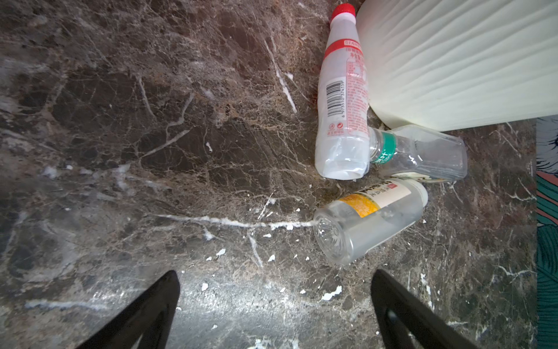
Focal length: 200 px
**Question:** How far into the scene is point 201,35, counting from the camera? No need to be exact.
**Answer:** ~20 cm

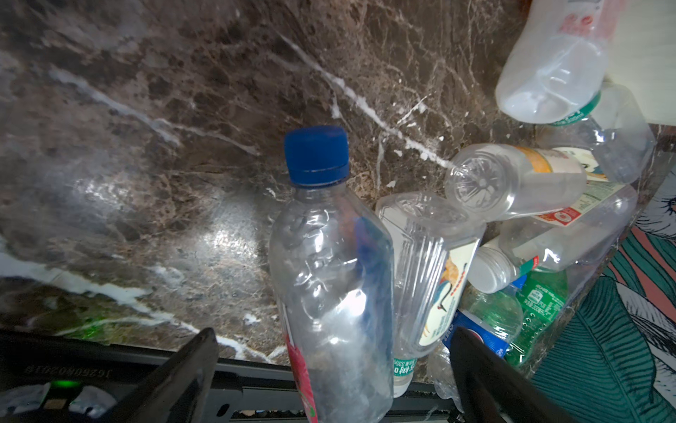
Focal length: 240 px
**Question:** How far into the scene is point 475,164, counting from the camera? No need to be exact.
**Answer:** ~18 cm

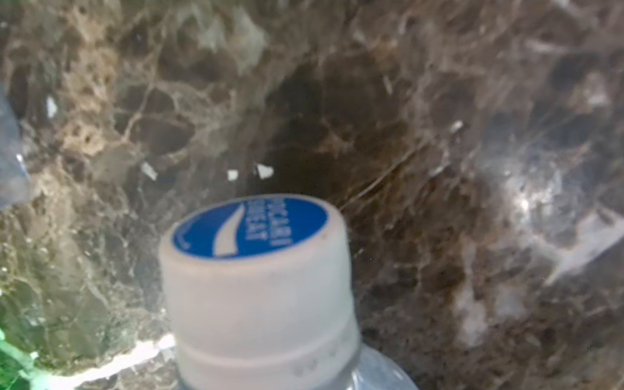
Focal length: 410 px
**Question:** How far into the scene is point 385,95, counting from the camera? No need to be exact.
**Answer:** ~9 cm

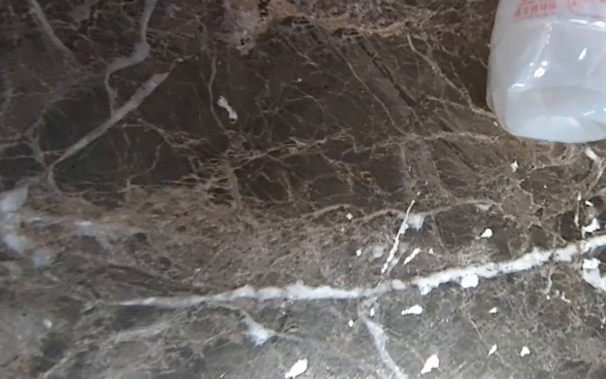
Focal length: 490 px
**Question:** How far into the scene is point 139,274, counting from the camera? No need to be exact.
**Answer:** ~19 cm

